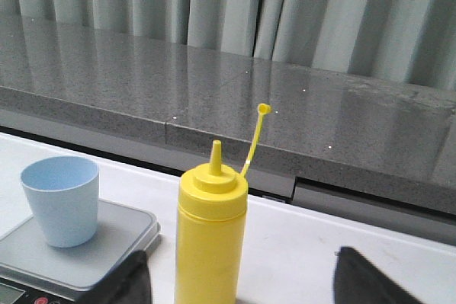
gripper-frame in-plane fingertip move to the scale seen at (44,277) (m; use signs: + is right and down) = (-0.203, 0.161)
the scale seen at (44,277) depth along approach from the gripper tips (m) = 0.221
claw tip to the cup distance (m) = 0.320
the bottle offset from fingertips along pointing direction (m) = 0.185
